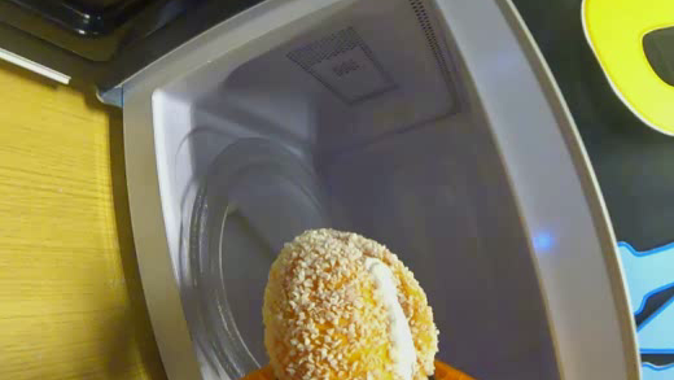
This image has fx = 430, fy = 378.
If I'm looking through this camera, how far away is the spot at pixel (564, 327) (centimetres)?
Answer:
It's roughly 12.1 centimetres from the lens.
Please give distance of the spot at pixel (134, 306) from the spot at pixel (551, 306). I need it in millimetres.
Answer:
The distance is about 228 millimetres.
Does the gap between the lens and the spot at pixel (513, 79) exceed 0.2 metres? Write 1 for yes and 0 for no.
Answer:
0
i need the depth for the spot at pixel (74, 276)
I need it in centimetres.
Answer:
That's 19.4 centimetres.
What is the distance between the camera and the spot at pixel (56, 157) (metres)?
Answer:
Estimated at 0.204 metres.
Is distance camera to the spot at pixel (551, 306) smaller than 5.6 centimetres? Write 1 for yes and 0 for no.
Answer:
0
